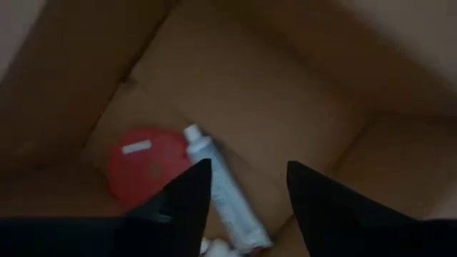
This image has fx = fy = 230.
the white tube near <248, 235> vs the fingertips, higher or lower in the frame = lower
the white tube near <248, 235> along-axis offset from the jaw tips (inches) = 5.9
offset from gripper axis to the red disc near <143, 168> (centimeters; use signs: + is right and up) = [-12.4, -9.5]
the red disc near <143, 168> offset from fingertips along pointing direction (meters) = 0.171
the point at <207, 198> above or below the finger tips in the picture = below
